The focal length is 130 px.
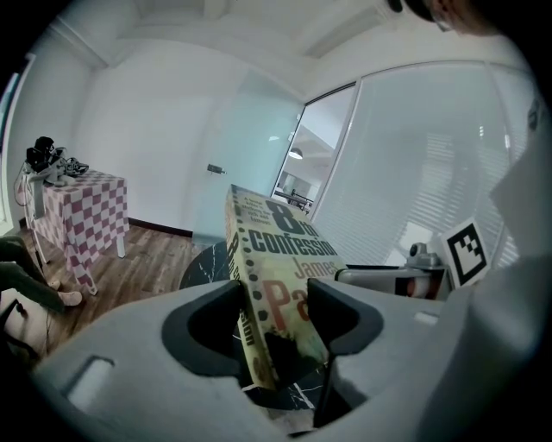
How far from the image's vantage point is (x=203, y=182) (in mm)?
1410

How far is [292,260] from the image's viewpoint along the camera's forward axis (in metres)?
0.122

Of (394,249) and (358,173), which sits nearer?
(394,249)

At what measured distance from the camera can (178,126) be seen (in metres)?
1.059

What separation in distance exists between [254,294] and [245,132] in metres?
1.703

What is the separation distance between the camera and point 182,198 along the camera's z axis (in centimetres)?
138.4

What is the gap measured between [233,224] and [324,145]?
267.3cm

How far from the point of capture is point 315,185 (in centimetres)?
275.7

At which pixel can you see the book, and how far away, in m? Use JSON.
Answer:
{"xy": [263, 259], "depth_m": 0.109}

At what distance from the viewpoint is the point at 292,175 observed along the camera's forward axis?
100.41 inches

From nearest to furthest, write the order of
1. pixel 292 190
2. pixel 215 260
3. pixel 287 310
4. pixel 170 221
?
1. pixel 287 310
2. pixel 215 260
3. pixel 170 221
4. pixel 292 190

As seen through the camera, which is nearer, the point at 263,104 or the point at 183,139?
the point at 183,139

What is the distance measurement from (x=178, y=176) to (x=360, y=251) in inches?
73.44

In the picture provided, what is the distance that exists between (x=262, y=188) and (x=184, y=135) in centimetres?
116.2

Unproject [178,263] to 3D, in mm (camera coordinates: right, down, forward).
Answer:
(-1026, 480, 1141)

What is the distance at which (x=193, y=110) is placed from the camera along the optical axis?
1.051 m

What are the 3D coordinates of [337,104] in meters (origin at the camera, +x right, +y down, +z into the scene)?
(0.772, -1.415, 1.227)

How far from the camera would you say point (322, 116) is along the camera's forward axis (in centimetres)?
162.7
